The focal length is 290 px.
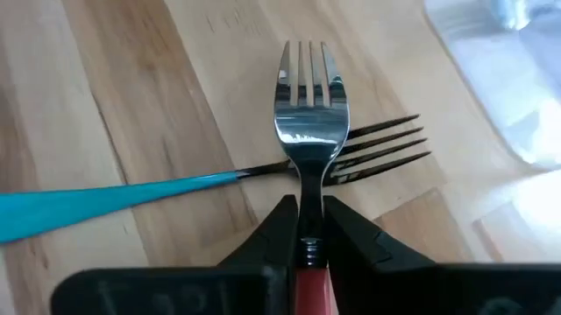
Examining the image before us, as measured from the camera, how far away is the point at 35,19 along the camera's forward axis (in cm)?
12.7

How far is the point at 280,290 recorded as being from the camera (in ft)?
0.152

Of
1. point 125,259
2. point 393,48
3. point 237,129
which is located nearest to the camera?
point 125,259

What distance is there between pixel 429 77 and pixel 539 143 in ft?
0.220

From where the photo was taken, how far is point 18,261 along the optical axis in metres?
0.102

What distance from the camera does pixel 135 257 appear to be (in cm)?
10.8

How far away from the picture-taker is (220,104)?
0.424 feet

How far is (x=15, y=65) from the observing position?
121 millimetres

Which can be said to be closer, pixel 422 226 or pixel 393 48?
pixel 422 226

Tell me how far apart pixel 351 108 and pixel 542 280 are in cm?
11.0

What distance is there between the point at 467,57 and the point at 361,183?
98 millimetres

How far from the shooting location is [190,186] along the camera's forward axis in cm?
11.5

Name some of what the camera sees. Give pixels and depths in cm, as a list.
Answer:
- teal fork (104, 200): 10.9 cm
- red fork (308, 131): 10.3 cm

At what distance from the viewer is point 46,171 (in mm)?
111

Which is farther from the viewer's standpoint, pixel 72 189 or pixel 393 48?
pixel 393 48

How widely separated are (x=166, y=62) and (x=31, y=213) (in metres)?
0.080

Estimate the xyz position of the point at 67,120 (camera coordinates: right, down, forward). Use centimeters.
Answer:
(-9.1, -1.6, 11.8)

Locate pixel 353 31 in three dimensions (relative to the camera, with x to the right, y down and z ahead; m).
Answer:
(0.036, -0.068, 0.151)
